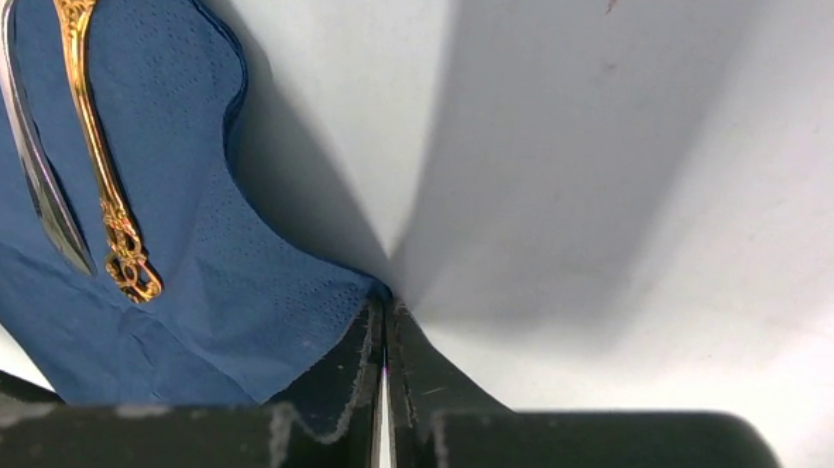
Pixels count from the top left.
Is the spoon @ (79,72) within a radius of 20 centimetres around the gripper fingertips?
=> yes
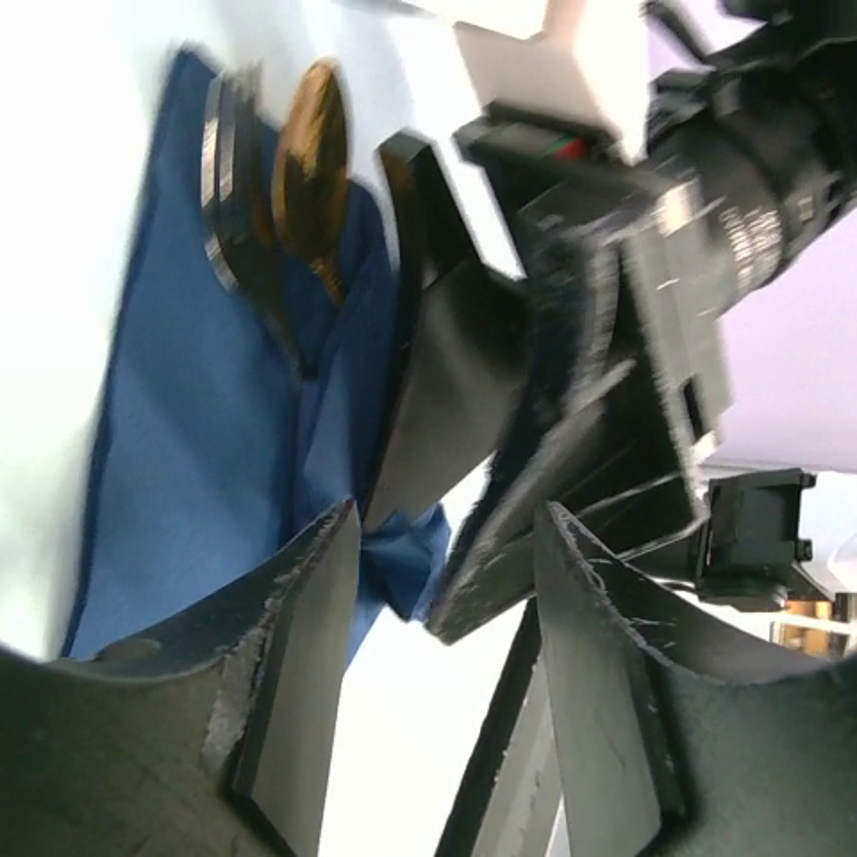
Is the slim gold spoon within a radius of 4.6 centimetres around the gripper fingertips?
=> no
